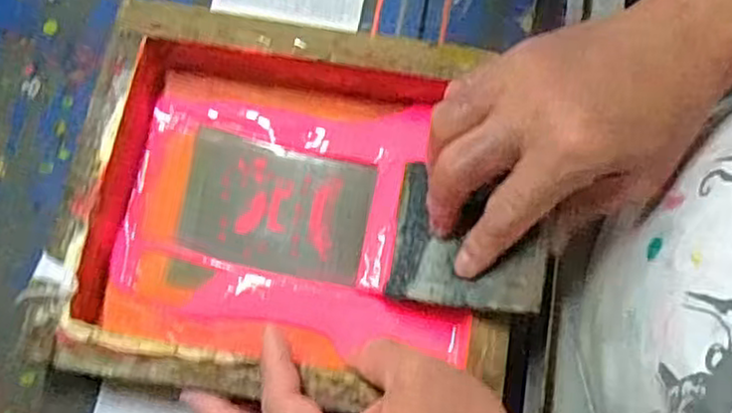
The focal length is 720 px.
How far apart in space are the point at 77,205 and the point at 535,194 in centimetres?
25.7

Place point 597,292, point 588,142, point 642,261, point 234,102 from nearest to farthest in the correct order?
point 588,142
point 642,261
point 597,292
point 234,102

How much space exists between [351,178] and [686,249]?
0.205 meters

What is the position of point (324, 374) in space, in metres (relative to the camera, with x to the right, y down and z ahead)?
(-0.023, 0.091, 0.394)

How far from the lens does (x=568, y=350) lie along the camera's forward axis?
1.508ft

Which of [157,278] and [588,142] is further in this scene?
[157,278]

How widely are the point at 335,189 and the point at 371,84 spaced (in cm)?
7.2

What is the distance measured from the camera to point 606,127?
34.1 cm

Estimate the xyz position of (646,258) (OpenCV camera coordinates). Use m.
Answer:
(0.146, 0.027, 0.376)

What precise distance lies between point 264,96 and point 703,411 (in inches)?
12.41

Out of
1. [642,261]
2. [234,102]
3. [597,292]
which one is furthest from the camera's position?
[234,102]

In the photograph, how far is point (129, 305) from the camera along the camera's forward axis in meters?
0.439

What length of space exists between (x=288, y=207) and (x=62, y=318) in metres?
0.148

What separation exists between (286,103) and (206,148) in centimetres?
6.1

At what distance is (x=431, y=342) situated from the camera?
423 millimetres

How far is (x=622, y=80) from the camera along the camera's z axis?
1.140 feet

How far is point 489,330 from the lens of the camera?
40.4 cm

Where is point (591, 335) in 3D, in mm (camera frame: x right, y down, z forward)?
(129, 74, 416)

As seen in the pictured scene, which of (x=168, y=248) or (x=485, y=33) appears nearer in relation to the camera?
(x=168, y=248)

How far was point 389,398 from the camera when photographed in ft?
1.163

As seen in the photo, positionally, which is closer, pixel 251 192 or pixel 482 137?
pixel 482 137

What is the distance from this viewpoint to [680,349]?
1.106ft

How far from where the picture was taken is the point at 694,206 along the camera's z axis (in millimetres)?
359
